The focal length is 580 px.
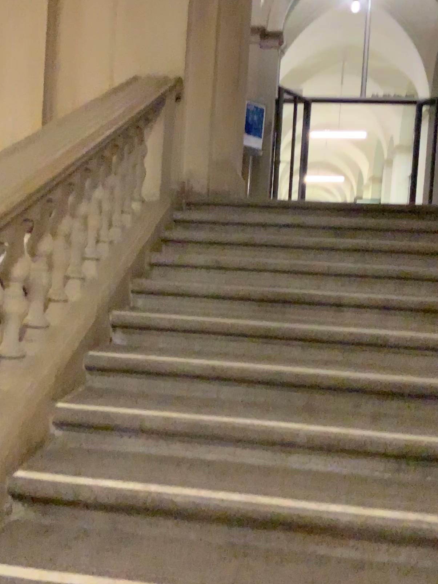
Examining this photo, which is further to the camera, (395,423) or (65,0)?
(65,0)

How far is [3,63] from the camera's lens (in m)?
4.35

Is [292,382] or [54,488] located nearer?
[54,488]

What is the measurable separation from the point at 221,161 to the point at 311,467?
2949 mm

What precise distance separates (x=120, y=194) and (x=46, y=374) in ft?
4.53

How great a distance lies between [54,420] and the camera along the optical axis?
228 centimetres

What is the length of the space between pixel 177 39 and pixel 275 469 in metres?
3.35

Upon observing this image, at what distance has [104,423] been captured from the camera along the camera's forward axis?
2246mm

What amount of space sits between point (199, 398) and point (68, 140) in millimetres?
1312

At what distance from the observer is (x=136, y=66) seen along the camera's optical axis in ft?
14.1

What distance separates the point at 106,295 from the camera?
2.91 metres

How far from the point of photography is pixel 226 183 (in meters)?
4.54

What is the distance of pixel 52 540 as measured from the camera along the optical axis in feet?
5.97

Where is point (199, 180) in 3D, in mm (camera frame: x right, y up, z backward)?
(-152, 859, -4456)

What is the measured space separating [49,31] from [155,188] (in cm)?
166

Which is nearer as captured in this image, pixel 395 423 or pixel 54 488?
pixel 54 488

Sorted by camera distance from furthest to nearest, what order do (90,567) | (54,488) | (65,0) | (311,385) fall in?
(65,0) > (311,385) > (54,488) > (90,567)

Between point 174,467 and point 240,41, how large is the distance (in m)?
3.60

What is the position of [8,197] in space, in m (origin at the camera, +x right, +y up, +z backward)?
(-0.71, 0.32, -1.94)

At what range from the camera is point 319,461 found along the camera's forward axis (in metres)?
2.12

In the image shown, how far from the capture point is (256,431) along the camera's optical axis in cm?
217

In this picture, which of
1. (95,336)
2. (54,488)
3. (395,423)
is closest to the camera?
(54,488)

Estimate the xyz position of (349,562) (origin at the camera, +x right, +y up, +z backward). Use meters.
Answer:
(0.40, -0.84, -1.79)
